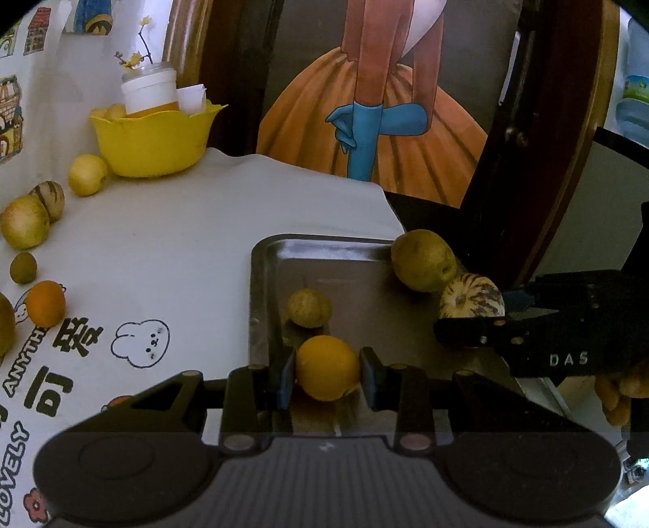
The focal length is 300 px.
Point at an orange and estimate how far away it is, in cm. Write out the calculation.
Pixel: (327, 367)
Edges: (327, 335), (327, 401)
Size in pixels = 401 − 335 = 66 px
True size ≈ 3.4 cm
Depth = focal length × true size / size in pixels = 300 × 3.4 / 66 = 15.5 cm
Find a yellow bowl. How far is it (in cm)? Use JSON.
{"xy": [158, 143], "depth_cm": 30.6}
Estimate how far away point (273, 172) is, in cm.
44.9
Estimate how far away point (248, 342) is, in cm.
16.8
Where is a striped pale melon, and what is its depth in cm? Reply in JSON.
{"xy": [469, 295], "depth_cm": 18.4}
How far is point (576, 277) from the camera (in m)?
0.169
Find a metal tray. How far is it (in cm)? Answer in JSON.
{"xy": [377, 312], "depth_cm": 22.8}
